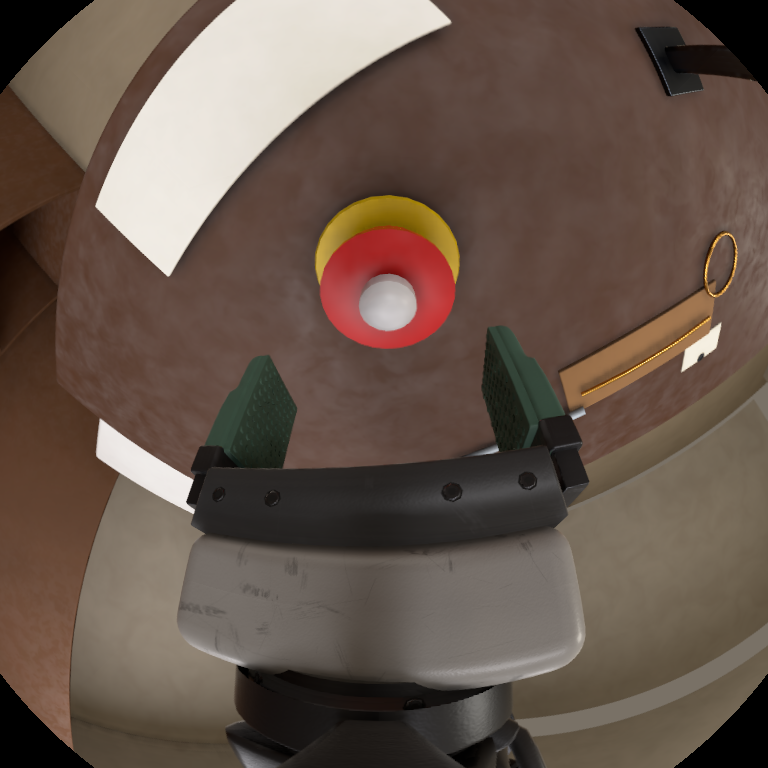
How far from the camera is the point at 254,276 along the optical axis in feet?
0.730

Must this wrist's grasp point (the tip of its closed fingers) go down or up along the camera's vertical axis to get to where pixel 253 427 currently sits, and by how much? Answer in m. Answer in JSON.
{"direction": "down", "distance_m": 0.022}

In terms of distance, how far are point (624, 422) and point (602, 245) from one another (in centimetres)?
34.4

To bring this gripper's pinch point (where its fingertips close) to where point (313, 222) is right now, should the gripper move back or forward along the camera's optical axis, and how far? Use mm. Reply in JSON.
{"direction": "forward", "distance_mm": 62}

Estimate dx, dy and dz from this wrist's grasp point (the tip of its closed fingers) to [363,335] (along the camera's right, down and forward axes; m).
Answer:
(-0.012, -0.028, 0.065)

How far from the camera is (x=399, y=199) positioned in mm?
171

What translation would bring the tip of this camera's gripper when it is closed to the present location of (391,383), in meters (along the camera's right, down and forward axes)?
(0.010, 0.005, 0.182)

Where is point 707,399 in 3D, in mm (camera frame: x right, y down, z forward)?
(3016, 144, 1472)

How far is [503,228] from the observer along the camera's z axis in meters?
0.192

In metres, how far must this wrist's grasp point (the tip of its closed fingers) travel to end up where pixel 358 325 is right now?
0.069

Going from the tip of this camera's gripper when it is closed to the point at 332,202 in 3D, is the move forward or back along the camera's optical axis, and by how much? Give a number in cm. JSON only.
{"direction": "forward", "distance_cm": 5.1}

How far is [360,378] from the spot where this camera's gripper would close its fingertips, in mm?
178

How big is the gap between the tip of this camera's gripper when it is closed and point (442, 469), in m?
0.073

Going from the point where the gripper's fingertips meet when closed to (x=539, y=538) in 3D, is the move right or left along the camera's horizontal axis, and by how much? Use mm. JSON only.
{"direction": "right", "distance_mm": 34}

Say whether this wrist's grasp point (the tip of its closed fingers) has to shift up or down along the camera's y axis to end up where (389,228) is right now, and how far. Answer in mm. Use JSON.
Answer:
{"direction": "up", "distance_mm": 82}

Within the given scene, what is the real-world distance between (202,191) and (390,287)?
166 millimetres

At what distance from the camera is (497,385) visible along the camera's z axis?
108 millimetres

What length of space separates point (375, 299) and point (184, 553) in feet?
9.580

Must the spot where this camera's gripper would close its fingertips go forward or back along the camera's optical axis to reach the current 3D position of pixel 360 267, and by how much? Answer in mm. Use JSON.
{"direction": "forward", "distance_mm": 29}

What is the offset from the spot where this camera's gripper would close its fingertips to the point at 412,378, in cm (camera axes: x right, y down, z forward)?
(3.2, 0.0, 17.6)
